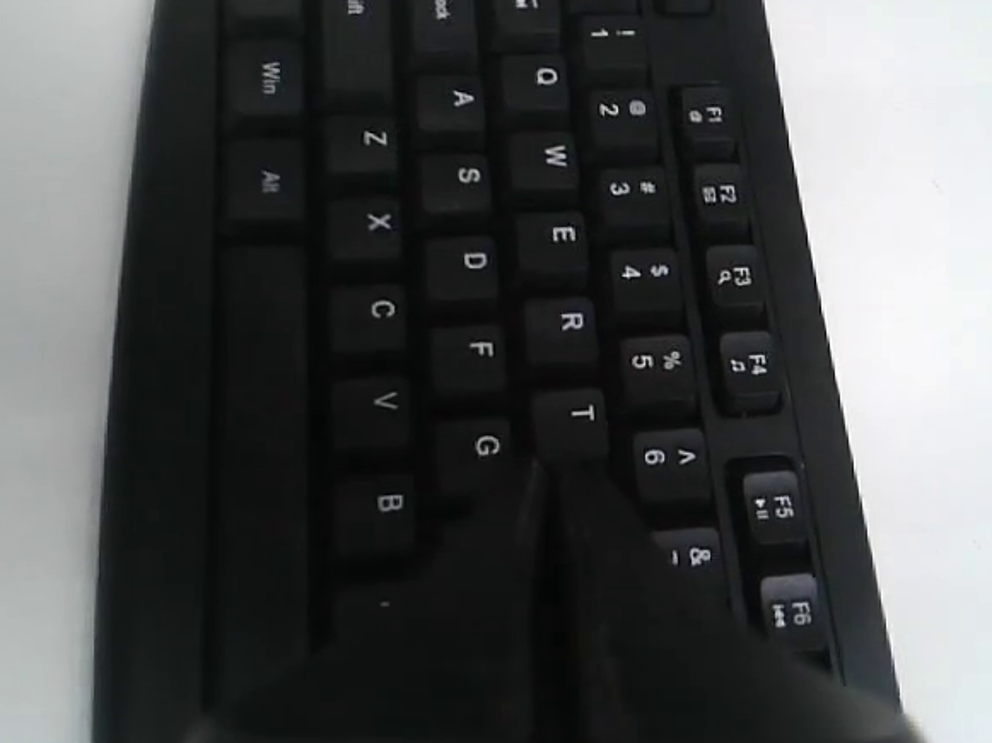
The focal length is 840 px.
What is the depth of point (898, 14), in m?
0.231
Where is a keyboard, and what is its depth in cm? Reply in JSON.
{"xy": [465, 212], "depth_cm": 17.4}
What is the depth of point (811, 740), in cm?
5.0
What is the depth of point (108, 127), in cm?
19.1
